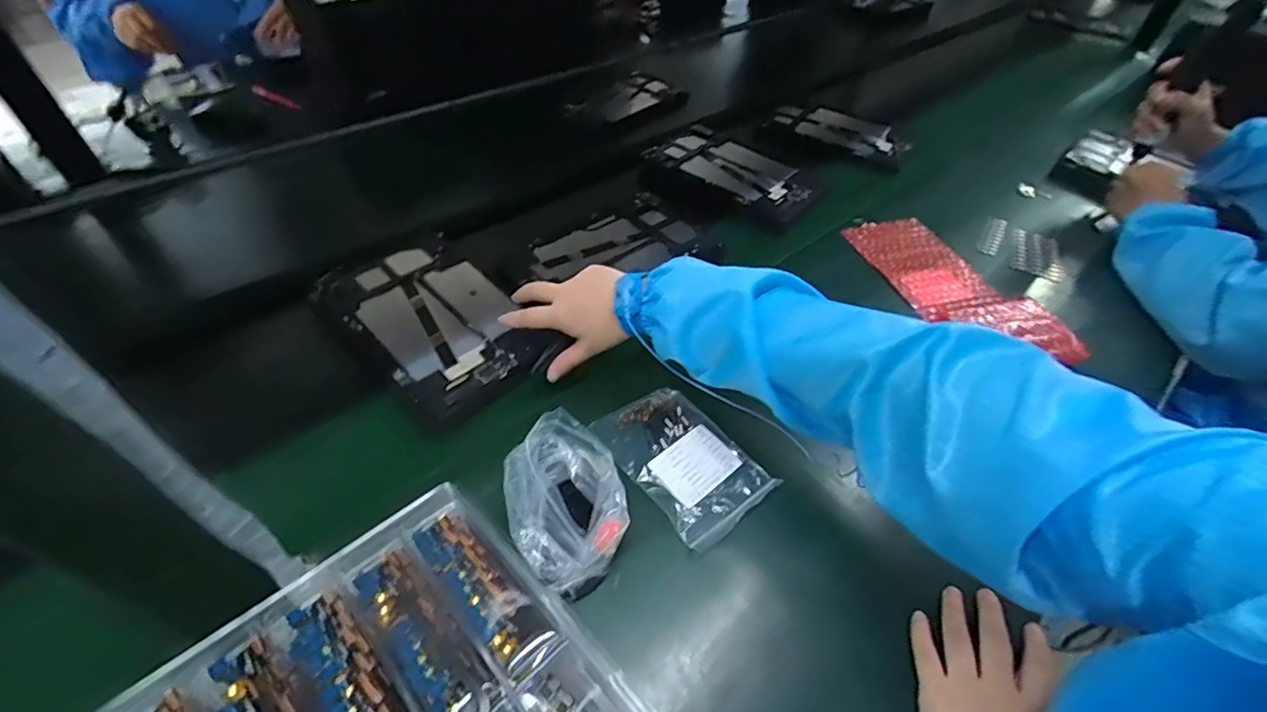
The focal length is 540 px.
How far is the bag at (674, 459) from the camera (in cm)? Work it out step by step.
Endpoints: (609, 412), (727, 535)
Physical size ~ 14.8 cm
Apparent size = sqrt((727 - 609)**2 + (535 - 412)**2) = 170 px
Depth = focal length * physical size / apparent size = 540 * 14.8 / 170 = 47.0 cm
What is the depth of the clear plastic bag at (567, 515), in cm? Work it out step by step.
Endpoints: (507, 454), (614, 555)
Physical size ~ 11.3 cm
Apparent size = sqrt((614 - 507)**2 + (555 - 454)**2) = 147 px
Depth = focal length * physical size / apparent size = 540 * 11.3 / 147 = 41.5 cm
